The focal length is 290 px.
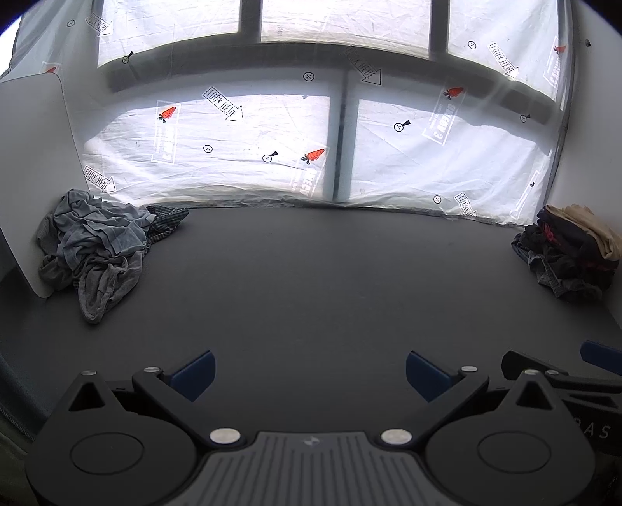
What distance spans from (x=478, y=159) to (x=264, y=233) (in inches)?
29.55

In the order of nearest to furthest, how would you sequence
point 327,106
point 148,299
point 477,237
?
1. point 148,299
2. point 327,106
3. point 477,237

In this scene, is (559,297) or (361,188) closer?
(559,297)

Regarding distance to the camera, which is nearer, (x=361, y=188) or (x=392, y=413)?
(x=392, y=413)

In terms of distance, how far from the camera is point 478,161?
80.6 centimetres

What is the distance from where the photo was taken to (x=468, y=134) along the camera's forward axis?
0.74 meters

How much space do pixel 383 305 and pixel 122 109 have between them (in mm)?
955

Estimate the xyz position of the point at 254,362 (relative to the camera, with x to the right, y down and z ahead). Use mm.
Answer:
(-88, 124, 443)

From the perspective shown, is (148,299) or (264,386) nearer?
(264,386)

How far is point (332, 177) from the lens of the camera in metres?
0.86

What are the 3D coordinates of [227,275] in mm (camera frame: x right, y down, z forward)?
(-180, -18, 614)

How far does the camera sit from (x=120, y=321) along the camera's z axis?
486 mm

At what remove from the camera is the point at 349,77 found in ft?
2.15

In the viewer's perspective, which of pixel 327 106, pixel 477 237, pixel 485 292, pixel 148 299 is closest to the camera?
pixel 148 299

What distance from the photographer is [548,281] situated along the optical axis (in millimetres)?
624

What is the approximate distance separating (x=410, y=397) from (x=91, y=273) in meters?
0.70

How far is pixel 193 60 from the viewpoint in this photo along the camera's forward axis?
0.60 metres

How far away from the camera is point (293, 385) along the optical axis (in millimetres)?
415

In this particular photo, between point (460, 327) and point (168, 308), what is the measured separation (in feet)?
1.90

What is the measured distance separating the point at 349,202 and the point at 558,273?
681mm

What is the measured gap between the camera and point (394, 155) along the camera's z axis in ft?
2.66

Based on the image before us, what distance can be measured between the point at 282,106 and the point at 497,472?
0.88 metres

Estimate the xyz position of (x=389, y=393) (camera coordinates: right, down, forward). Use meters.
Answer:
(0.120, 0.166, 0.407)
